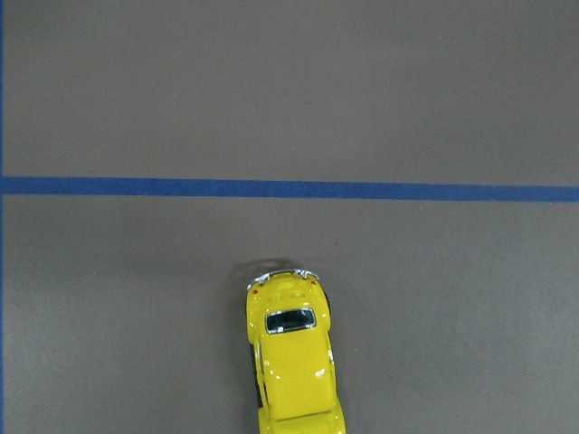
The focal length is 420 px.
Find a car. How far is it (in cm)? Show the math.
Position in the image: (288, 305)
Endpoints: (252, 359), (331, 349)
Span in the image = √((331 − 252)² + (359 − 349)²) = 80 px
True span ≈ 4.3 cm
Distance = focal length × true span / span in the image = 420 × 4.3 / 80 = 22.6 cm
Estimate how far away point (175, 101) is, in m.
0.242
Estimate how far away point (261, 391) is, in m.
0.218
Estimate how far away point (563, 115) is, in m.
0.263
